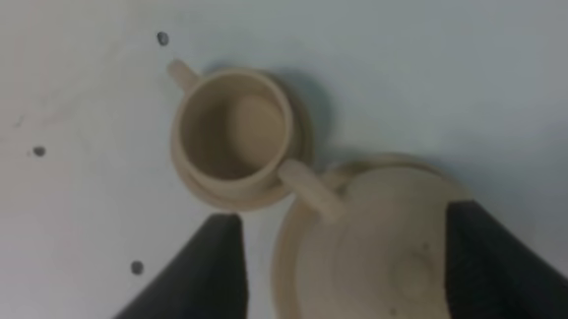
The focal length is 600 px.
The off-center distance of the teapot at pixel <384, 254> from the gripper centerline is 2.5 centimeters to the right.
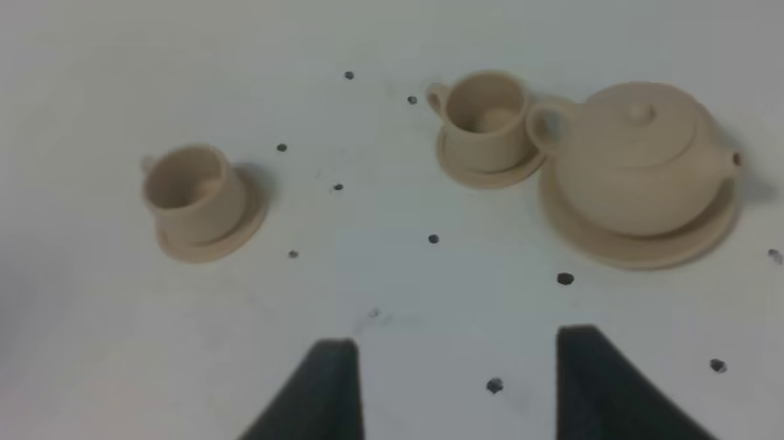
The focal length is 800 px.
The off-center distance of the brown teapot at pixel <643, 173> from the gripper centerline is 11.6 centimeters to the right.
